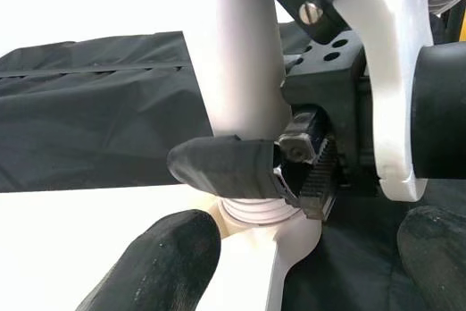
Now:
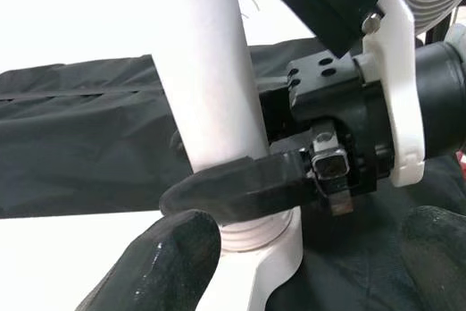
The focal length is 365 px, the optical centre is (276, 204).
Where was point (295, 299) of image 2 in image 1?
[319, 274]
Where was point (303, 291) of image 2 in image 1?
[326, 266]
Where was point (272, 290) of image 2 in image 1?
[295, 264]
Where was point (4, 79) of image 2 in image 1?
[15, 56]
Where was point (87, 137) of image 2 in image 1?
[102, 112]
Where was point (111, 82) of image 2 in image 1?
[123, 59]
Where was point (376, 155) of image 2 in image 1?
moved
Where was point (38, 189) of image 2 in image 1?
[53, 163]
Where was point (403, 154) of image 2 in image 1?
moved
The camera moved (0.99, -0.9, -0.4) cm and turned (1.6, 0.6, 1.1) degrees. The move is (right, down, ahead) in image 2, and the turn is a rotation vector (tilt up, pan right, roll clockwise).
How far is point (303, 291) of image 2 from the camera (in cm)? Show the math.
Match in image 1: (326, 266)
Lens distortion: small
With the camera's turn undone = (326, 266) rotated by (-1.6, -0.6, -1.1) degrees = (324, 276)
Parallax in x = 324 - 303 = 21 px
Pixels from centre = 324 - 276 = 48 px
Depth = (focal length × move right - pixels from centre × move ahead) / parallax = (365 × 0.99 - 48 × (-0.4)) / 21 = (361.35 - (-19.2)) / 21 = 380.55 / 21 = 18.1 cm
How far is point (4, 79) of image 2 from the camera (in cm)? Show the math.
Match in image 1: (15, 56)
Lens distortion: small
With the camera's turn undone = (15, 56) rotated by (-1.6, -0.6, -1.1) degrees = (9, 72)
Parallax in y = 72 - 79 = -7 px, too small to triangulate
Estimated depth ≈ 46.8 cm
